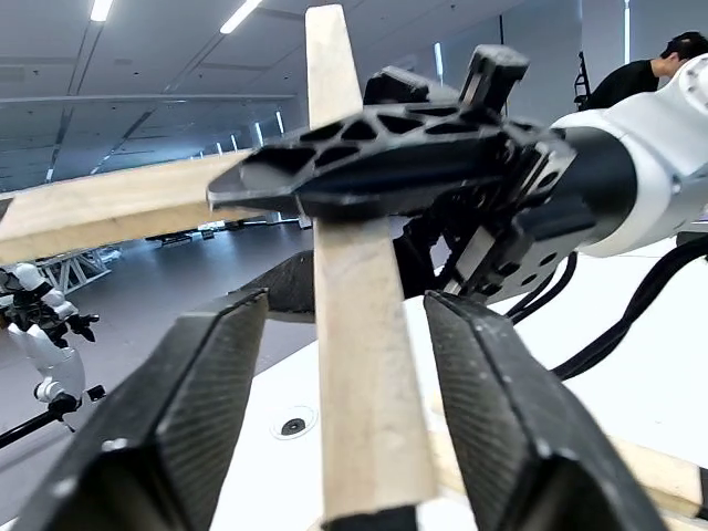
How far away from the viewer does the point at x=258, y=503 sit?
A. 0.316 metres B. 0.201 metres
A
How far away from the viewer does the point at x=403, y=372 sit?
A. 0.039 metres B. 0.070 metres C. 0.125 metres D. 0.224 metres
B
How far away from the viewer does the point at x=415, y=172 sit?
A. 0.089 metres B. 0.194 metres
A
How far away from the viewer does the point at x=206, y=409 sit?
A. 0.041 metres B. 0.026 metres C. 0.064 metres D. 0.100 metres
C
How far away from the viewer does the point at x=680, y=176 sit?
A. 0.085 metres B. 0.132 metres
B
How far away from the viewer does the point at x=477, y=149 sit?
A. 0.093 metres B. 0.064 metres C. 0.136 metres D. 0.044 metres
A
